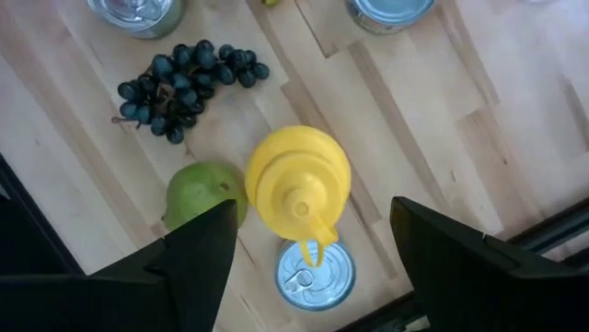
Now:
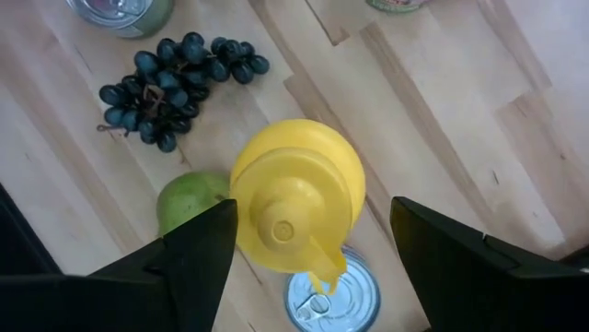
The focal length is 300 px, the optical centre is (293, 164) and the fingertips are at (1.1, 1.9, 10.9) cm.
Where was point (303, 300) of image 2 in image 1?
[290, 275]
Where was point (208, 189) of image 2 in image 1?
[214, 178]
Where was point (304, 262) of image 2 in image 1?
[311, 231]
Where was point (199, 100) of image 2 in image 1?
[204, 99]
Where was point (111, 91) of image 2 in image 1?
[129, 88]
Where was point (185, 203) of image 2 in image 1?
[195, 189]
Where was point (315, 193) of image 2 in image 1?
[320, 185]
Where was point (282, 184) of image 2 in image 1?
[297, 178]
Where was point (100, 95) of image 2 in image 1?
[119, 91]
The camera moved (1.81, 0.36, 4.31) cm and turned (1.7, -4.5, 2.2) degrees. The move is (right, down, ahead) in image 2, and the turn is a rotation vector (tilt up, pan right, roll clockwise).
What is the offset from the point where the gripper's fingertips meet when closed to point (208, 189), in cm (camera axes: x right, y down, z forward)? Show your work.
Match in image 1: (214, 178)
Lens distortion: small
Without the rotation = (214, 178) rotated by (-1.7, 4.5, -2.2) degrees = (239, 189)
Parallax in x = 239 - 208 = 31 px
Pixels from centre = 239 - 293 = -54 px
Depth = (focal length × move right - pixels from centre × move ahead) / parallax = (300 × 1.81 - (-54) × 4.31) / 31 = (543 - (-232.74)) / 31 = 775.74 / 31 = 25.0 cm
Right of the camera = (x - centre x) × depth / focal length = (208 - 293) × 25.0 / 300 = -7.1 cm
Down from the camera = (y - centre y) × depth / focal length = (189 - 164) × 25.0 / 300 = 2.1 cm
Offset = (right, down, depth) - fingertips = (-7.1, 2.1, 25.0) - (1.1, 1.9, 10.9) = (-8.2, 0.2, 14.1) cm
Would the fingertips close on that exact spot? no
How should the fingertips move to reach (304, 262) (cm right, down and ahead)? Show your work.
Match in image 1: (311, 231)
Lens distortion: small
Without the rotation = (311, 231) rotated by (-1.7, 4.5, -2.2) degrees = (338, 240)
Parallax in x = 338 - 304 = 34 px
Pixels from centre = 338 - 293 = 45 px
Depth = (focal length × move right - pixels from centre × move ahead) / parallax = (300 × 1.81 - 45 × 4.31) / 34 = (543 - 193.95) / 34 = 349.05 / 34 = 10.3 cm
Right of the camera = (x - centre x) × depth / focal length = (304 - 293) × 10.3 / 300 = 0.4 cm
Down from the camera = (y - centre y) × depth / focal length = (262 - 164) × 10.3 / 300 = 3.4 cm
Offset = (right, down, depth) - fingertips = (0.4, 3.4, 10.3) - (1.1, 1.9, 10.9) = (-0.7, 1.5, -0.6) cm
Would the fingertips close on that exact spot? maybe
